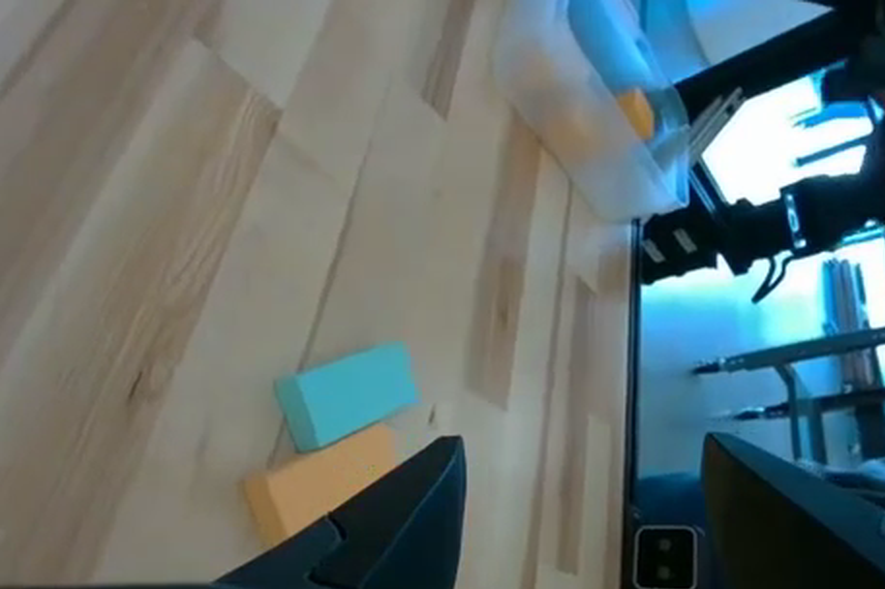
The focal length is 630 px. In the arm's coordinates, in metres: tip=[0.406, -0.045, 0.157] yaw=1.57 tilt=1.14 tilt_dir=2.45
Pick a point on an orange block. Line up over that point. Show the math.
Orange block: pixel (297, 493)
Spot straight below the gripper: (141, 540)
Error right in the picture ≈ 0.043 m
Error up in the picture ≈ 0.020 m
Picture right, in the arm's axes = (cos(yaw), sin(yaw)) = (cos(1.57), sin(1.57)) = (0.001, 1.000)
Picture up, in the arm's axes = (-sin(yaw), cos(yaw)) = (-1.000, 0.001)
Move = error right × picture right + error up × picture up = 0.043 × (0.001, 1.000) + 0.020 × (-1.000, 0.001) = (-0.020, 0.043) m
Goal = tip + move = (0.406, -0.045) + (-0.020, 0.043) = (0.386, -0.002) m
Distance to move = √((-0.020)² + 0.043²) = 0.047 m
Lined up to begin with (within 0.02 m)? 0.047 ≥ 0.02, so no
